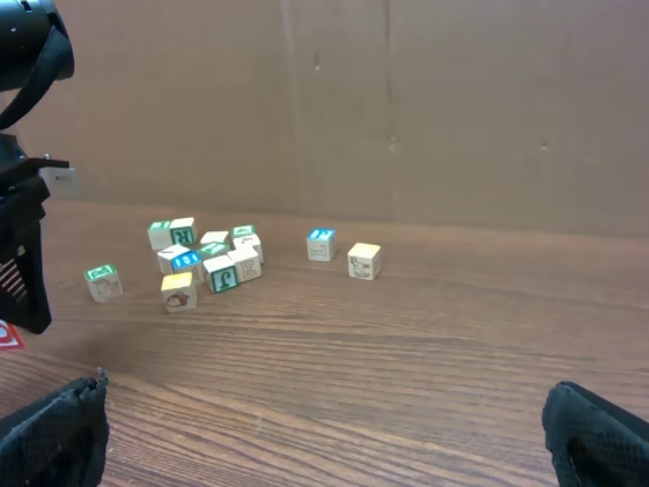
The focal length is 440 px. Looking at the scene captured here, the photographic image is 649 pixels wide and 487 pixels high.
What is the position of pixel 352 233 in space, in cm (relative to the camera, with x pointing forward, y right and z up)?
(62.2, 4.0, 1.4)

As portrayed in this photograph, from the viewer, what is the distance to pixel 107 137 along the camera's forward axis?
0.81 metres

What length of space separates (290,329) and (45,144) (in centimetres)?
74.4

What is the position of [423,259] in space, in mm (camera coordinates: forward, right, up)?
(536, 122, -19)

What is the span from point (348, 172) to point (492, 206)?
0.21 meters

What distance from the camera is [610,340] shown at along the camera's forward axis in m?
0.37

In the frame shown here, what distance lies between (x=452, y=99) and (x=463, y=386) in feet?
1.19

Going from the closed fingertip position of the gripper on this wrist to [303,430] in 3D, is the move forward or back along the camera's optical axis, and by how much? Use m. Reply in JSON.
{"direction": "forward", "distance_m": 0.224}

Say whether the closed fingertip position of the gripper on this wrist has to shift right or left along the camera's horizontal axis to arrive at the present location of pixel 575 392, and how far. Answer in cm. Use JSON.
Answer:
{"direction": "right", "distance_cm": 4.7}

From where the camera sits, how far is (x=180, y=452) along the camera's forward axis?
31.1 cm

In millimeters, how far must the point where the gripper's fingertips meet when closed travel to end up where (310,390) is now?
273

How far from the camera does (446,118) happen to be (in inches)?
22.04

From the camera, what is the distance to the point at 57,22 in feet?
0.85

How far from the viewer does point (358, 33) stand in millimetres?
556

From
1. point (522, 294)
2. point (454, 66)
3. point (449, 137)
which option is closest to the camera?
point (522, 294)

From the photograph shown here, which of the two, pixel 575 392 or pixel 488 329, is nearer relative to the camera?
pixel 575 392

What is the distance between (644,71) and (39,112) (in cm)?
97.8

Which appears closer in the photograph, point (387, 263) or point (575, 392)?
point (575, 392)

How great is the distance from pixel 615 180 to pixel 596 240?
7.6 cm

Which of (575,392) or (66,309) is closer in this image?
(575,392)

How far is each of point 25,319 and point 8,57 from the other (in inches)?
6.54

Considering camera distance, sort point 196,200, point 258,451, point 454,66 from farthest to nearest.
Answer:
point 196,200
point 454,66
point 258,451

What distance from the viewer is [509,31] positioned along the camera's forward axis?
0.49 metres

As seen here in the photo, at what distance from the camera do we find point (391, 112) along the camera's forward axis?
0.58 metres

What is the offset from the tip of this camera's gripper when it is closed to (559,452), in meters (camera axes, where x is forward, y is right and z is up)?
(-0.006, 0.046, -0.009)

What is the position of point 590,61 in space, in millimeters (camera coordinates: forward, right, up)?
(477, 297, 203)

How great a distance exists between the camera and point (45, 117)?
2.781 feet
